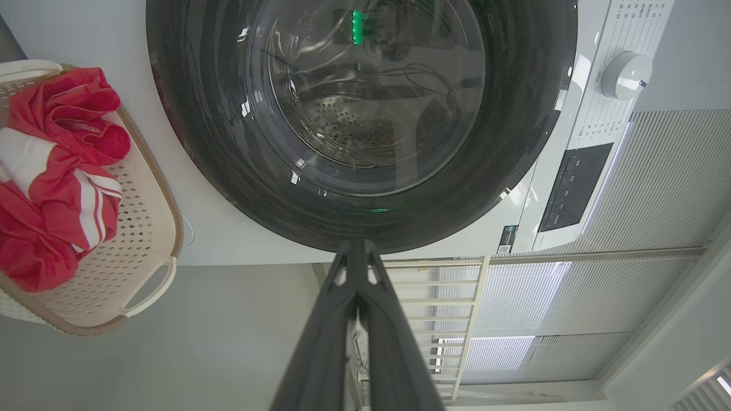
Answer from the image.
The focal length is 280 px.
- What's the distance from my viewpoint to the control panel at (574, 182)?
- about 43.4 cm
- The surface at (352, 173) closer than 31 cm to the lens?
- no
- Which is nearer to the camera, would you say: the surface at (406, 228) or the surface at (235, 53)?
- the surface at (235, 53)
- the surface at (388, 216) vs the surface at (167, 308), which is further away
- the surface at (167, 308)
- distance the control panel at (574, 182) and the surface at (388, 216)
- about 30.2 cm
- Does the surface at (226, 40) sit beyond the 20 cm mark from the camera?
- yes
